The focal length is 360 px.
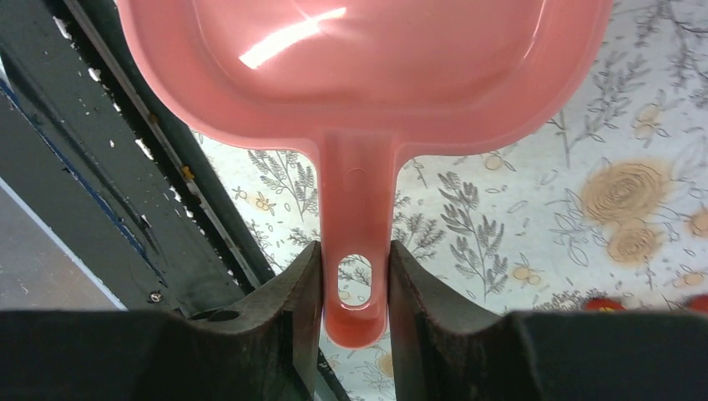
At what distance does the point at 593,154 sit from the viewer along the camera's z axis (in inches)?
7.75

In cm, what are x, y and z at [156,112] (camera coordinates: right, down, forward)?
(-12.3, -5.6, 21.9)

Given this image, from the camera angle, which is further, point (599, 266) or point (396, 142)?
point (599, 266)

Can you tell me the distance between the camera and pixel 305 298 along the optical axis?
9.3 cm

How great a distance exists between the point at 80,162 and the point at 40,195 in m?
0.05

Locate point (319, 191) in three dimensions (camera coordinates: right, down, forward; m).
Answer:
(-0.013, -0.004, 0.121)

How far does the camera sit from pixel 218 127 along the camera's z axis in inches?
4.51

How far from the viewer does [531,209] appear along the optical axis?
0.22 meters

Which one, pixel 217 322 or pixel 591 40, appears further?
pixel 591 40

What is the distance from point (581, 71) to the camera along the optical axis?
102 mm

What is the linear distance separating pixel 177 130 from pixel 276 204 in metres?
0.08

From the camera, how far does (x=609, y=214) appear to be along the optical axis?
0.21 m

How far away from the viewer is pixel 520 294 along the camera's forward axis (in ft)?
0.85

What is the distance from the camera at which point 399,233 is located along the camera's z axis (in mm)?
242

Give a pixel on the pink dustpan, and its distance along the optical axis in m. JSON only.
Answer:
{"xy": [367, 66], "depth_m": 0.131}

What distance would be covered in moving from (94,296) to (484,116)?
35.5cm

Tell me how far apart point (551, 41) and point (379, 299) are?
10.5cm

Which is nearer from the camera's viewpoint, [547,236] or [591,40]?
[591,40]
